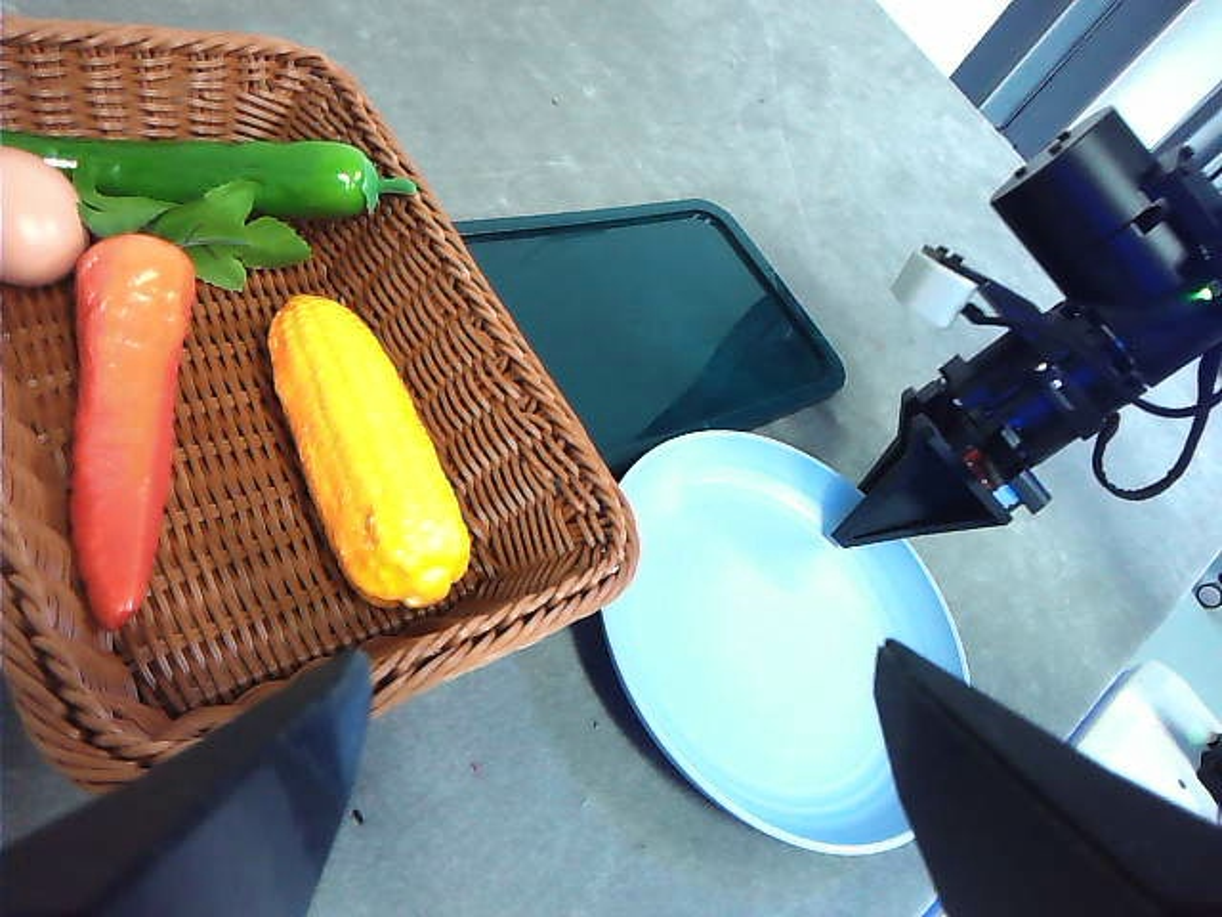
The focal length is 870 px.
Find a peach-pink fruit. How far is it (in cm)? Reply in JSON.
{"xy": [29, 209], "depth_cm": 30.0}
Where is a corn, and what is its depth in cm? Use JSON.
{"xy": [367, 447], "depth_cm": 30.4}
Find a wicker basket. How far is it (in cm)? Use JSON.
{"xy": [554, 572], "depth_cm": 31.9}
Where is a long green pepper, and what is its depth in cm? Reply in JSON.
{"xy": [193, 172], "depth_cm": 34.4}
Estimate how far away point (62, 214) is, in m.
0.306
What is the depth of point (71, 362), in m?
0.316
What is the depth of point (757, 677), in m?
0.395
